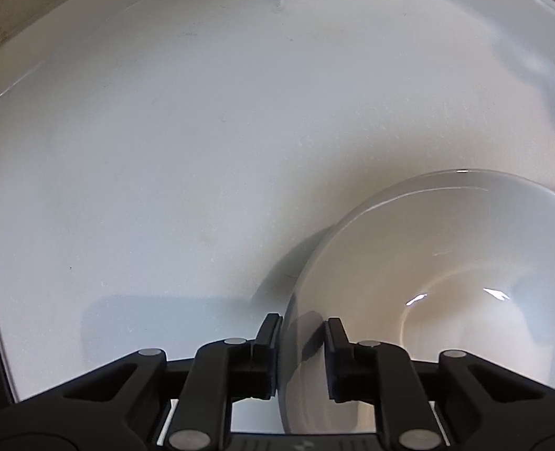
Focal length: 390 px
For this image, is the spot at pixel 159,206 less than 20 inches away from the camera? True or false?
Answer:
true
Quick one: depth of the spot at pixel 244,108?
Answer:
11.2 inches
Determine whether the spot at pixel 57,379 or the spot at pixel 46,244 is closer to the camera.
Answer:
the spot at pixel 57,379
